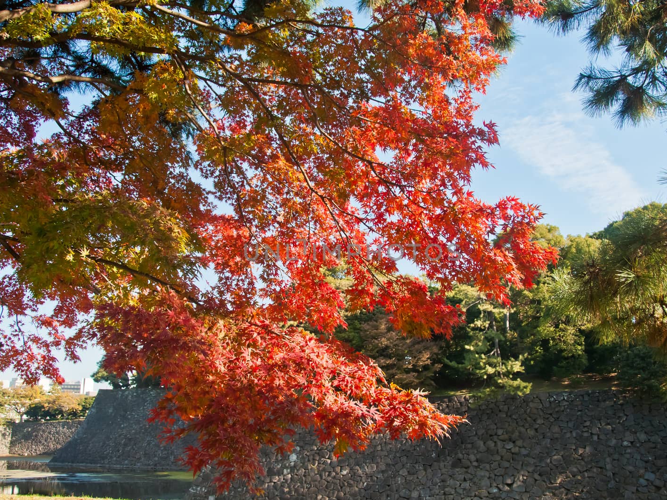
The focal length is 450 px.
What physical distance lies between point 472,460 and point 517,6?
801 centimetres

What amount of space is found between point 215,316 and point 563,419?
8.10 metres

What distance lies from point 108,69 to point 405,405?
4939 mm

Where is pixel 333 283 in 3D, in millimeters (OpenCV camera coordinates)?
(19, 860, 11539)

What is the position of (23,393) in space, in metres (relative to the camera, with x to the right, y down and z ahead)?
(-16.95, 7.89, 25.56)

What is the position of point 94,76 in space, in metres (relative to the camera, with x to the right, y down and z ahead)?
(-2.74, -1.99, 5.32)

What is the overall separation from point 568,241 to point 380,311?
5708 millimetres

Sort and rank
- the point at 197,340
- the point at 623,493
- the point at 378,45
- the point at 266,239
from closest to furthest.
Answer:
1. the point at 197,340
2. the point at 378,45
3. the point at 266,239
4. the point at 623,493

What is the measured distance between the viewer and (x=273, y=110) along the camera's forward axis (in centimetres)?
426

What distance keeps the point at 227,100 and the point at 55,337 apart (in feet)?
10.9

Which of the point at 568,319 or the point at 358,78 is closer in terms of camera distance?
the point at 358,78

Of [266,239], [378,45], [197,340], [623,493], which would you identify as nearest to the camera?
[197,340]

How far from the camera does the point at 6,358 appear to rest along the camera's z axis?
5122 mm

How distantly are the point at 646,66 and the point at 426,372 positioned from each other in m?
8.13

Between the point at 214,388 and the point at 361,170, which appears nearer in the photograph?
the point at 214,388

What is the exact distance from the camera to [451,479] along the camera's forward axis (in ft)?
29.0

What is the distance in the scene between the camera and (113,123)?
4.11 metres

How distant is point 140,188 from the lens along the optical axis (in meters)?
4.43

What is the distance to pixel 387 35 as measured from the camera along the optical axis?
3.50 m

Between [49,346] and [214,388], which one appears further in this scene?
[49,346]

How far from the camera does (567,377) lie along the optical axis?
11.1 meters

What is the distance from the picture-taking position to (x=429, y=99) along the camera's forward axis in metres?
3.76

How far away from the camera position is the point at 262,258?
429 centimetres
